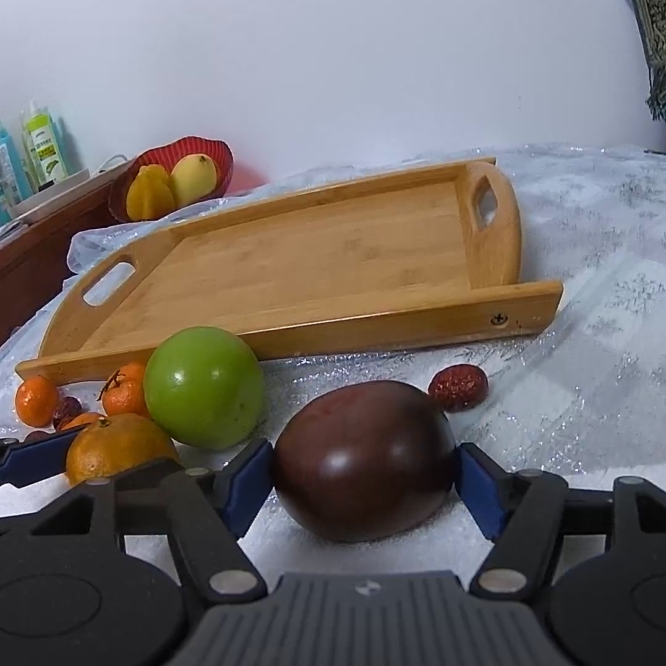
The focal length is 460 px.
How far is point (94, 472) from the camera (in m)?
0.158
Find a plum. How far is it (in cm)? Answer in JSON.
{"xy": [367, 461], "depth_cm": 11.8}
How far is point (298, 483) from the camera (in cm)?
12.3
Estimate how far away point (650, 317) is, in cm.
21.0
